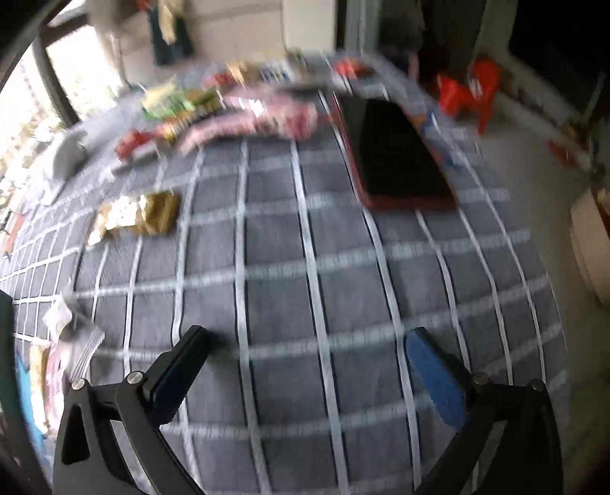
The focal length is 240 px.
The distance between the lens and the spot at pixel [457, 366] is 7.3 cm.
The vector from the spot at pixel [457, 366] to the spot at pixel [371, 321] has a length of 5.7 cm.
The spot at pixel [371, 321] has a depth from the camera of 12.3 cm.
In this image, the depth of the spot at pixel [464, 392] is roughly 5.7 cm.
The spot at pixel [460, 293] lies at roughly 12.6 cm from the camera.
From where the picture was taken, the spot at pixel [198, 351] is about 10.4 cm away.
